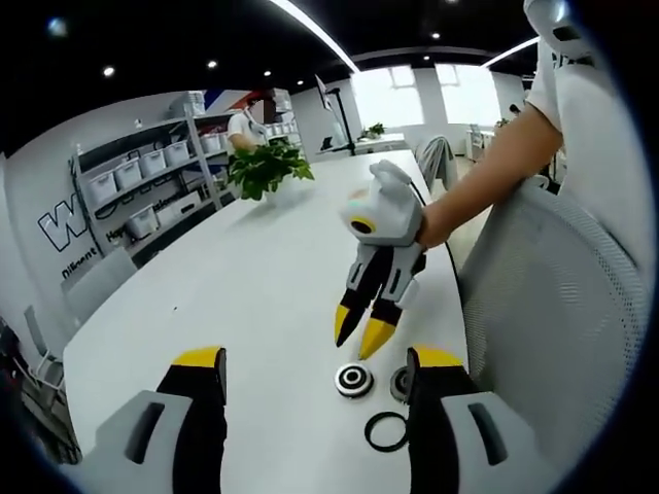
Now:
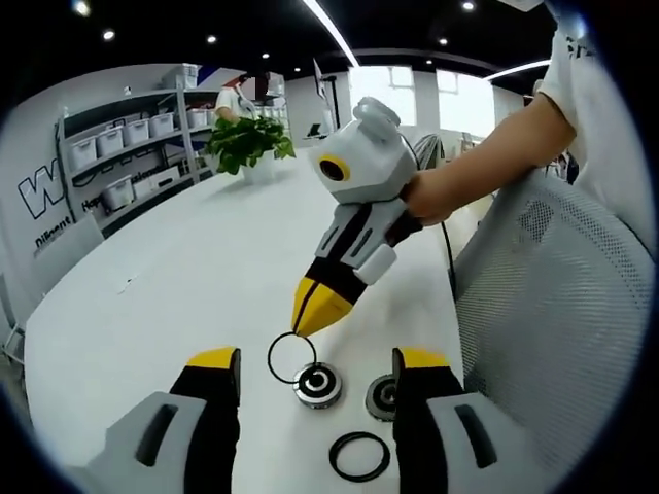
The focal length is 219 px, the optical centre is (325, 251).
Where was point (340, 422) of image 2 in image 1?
[372, 406]
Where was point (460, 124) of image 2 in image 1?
[467, 116]
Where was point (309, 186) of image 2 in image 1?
[330, 206]
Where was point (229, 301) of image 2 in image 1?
[274, 320]
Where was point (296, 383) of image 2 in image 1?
[336, 379]
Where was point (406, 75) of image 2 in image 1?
[406, 74]
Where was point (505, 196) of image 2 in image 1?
[498, 209]
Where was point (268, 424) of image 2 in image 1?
[316, 413]
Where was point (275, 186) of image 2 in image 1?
[298, 209]
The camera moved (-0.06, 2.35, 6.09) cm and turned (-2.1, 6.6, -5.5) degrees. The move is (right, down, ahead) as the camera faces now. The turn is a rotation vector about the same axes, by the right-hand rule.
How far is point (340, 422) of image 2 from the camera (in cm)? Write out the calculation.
In image 1: (372, 406)
Lens distortion: too large to triangulate
Depth ≈ 14.1 cm
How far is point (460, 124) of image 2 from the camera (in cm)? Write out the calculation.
In image 1: (467, 116)
Lens distortion: too large to triangulate
Depth ≈ 386.1 cm
